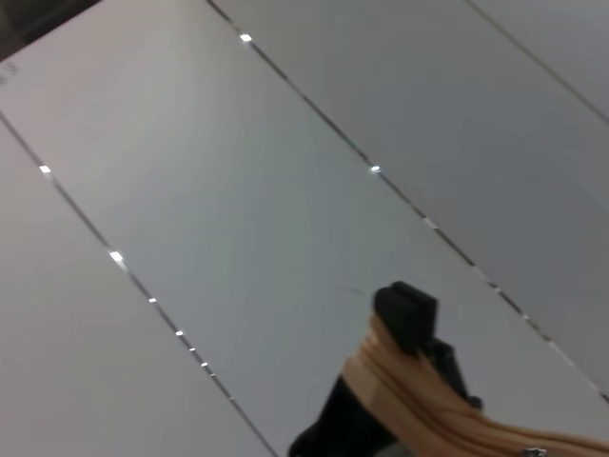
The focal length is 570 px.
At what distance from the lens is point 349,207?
907 millimetres

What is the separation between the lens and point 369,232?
89.3cm

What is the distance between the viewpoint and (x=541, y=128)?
0.876m

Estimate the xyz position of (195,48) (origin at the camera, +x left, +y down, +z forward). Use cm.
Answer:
(19.9, -31.4, 100.1)

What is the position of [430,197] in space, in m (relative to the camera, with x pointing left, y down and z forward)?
(-0.185, -0.050, 0.892)

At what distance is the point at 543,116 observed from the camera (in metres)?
0.879

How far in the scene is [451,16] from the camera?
35.78 inches

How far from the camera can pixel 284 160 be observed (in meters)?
0.934

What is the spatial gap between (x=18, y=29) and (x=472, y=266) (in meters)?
2.847

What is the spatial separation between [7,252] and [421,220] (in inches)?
25.00

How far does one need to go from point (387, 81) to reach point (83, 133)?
50.1 centimetres

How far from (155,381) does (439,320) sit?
418 millimetres

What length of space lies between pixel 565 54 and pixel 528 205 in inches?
9.29

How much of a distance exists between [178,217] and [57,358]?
265 mm

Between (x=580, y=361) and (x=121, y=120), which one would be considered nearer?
(x=580, y=361)

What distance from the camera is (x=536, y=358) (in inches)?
32.79

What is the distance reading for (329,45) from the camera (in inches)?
36.87

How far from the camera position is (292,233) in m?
0.894

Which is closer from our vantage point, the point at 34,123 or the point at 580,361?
the point at 580,361

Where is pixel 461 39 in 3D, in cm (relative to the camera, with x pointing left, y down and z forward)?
(-23.3, -29.6, 90.3)
